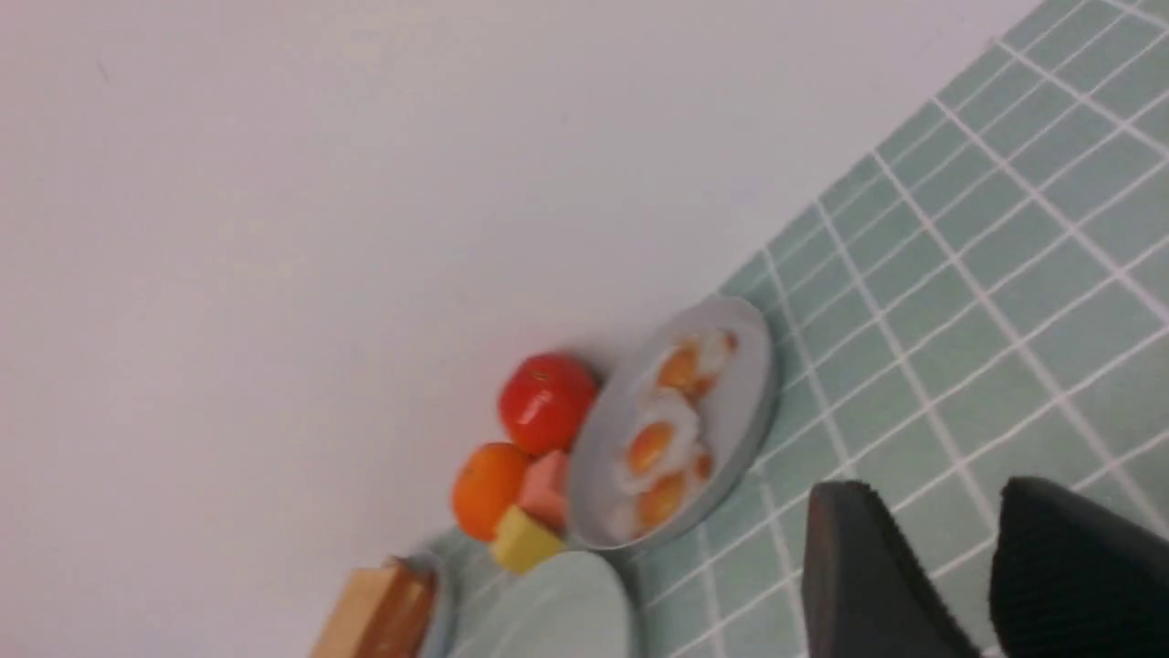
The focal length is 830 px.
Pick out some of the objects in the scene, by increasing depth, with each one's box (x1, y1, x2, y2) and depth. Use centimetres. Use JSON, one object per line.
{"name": "gray oval plate", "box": [567, 296, 777, 556], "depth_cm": 50.2}
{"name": "orange fruit", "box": [637, 472, 687, 529], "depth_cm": 50.7}
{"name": "light green plate", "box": [470, 552, 639, 658], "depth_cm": 52.2}
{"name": "fried egg", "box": [614, 388, 700, 495], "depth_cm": 52.5}
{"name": "fried egg", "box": [656, 329, 738, 401], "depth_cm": 56.5}
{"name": "yellow block", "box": [490, 505, 564, 574], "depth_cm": 57.1}
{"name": "pink block", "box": [517, 451, 568, 533], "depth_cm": 58.1}
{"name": "red tomato", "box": [499, 353, 597, 457], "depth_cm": 60.4}
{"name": "orange fruit", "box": [451, 442, 529, 542], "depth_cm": 60.7}

